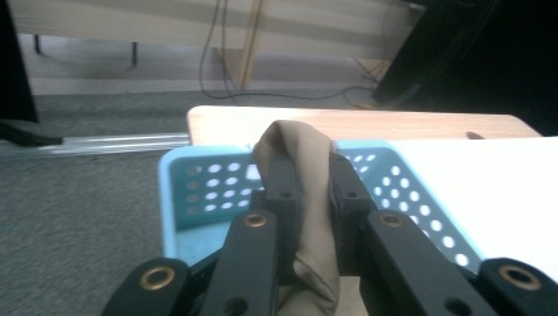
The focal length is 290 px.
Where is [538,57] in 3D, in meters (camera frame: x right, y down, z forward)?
(1.061, -0.412, 1.161)

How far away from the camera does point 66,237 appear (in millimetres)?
834

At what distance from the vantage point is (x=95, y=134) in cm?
109.5

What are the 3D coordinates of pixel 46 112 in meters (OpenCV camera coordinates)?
(-0.906, -0.177, 1.102)

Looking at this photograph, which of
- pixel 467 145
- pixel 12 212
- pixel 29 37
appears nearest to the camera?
pixel 467 145

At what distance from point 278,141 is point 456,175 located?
0.402 m

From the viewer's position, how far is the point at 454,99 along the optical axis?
1480mm

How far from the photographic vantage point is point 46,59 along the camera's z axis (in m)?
1.299

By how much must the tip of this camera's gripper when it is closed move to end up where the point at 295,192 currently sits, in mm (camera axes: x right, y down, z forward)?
(-5, 3, -31)

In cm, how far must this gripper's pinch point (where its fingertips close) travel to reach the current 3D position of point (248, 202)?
14.9

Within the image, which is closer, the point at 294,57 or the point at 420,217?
the point at 420,217

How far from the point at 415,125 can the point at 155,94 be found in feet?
3.947

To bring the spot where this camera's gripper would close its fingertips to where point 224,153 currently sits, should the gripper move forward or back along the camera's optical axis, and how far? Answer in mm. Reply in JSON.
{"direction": "forward", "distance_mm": 94}

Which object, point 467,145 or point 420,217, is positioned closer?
point 420,217

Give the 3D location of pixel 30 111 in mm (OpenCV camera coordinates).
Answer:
(-785, -148, 895)

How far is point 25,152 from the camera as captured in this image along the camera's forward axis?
96.1 cm

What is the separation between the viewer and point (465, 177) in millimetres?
423

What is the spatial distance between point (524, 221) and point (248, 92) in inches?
54.04

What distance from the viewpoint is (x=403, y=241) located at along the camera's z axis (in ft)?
0.209

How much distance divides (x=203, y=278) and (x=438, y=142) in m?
0.497

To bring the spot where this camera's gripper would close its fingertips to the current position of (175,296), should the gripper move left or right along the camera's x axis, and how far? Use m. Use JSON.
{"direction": "left", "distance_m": 0.029}

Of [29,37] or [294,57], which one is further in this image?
[294,57]

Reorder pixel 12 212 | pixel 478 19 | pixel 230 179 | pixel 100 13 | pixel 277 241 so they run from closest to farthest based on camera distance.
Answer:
pixel 277 241
pixel 230 179
pixel 12 212
pixel 100 13
pixel 478 19

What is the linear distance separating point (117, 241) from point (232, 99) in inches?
34.62

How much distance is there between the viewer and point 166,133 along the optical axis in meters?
1.202

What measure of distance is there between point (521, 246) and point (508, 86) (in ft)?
4.058

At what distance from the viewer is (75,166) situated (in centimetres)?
99.2
